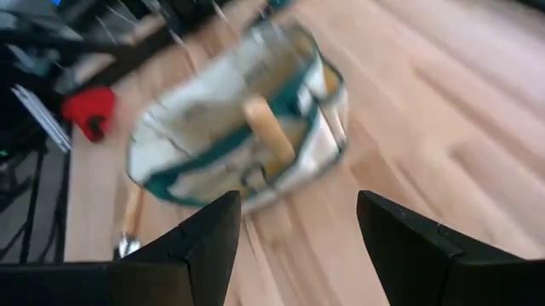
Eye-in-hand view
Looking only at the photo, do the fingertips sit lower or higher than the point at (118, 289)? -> In the photo, the fingertips appear higher than the point at (118, 289).
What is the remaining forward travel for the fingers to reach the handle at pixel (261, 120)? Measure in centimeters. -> 9.0 cm from the fingertips.
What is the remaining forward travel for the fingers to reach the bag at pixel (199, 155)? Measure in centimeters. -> 10.6 cm from the fingertips.
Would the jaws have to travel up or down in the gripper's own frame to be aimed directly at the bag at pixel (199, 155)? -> Go down.
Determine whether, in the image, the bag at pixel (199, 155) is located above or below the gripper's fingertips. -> The bag at pixel (199, 155) appears above the gripper's fingertips in the image.
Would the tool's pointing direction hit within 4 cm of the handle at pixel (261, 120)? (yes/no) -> Yes
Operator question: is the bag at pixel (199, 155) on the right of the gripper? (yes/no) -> No
